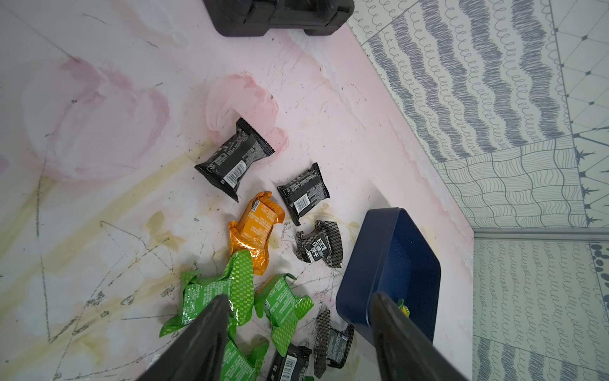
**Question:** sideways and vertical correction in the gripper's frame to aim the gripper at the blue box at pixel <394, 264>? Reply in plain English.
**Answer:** To line the gripper up with the blue box at pixel <394, 264> in its own frame, it should move 0.19 meters right and 0.23 meters down.

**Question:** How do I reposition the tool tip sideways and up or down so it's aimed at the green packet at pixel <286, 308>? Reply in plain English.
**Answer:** Centering the claw on the green packet at pixel <286, 308> means moving it 0.02 meters left and 0.14 meters down.

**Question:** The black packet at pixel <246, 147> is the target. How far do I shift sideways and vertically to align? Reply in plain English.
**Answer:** To center the black packet at pixel <246, 147> on the tool axis, the gripper moves 0.06 meters left and 0.02 meters up.

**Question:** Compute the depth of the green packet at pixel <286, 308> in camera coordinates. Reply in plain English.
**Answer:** The camera sees the green packet at pixel <286, 308> at a depth of 0.24 meters.

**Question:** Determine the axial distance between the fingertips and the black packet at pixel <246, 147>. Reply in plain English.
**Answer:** Along the tool axis, the black packet at pixel <246, 147> sits beyond the tool tip by 0.16 meters.

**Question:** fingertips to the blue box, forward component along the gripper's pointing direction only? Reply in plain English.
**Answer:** Measured along the approach axis, the fingertips are short of the blue box by 0.25 meters.

